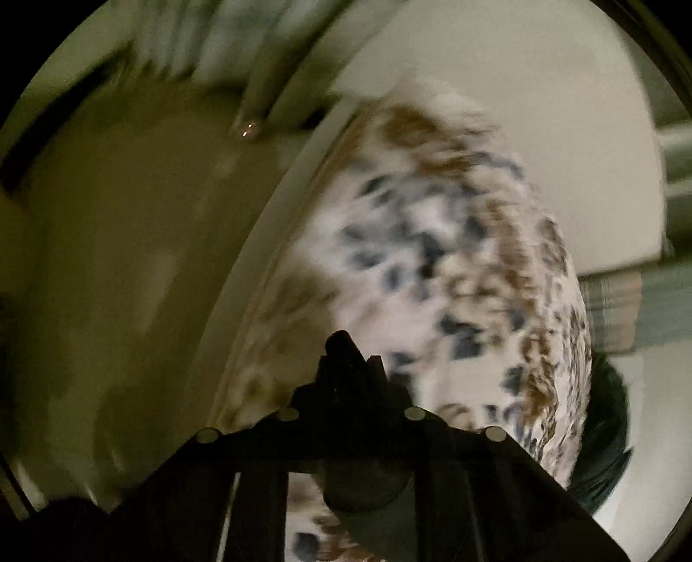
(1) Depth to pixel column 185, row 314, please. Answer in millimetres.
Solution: About 420 mm.
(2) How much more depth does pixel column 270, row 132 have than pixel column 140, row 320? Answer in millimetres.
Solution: Roughly 208 mm.
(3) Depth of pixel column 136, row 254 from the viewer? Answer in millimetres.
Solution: Looks like 380 mm.
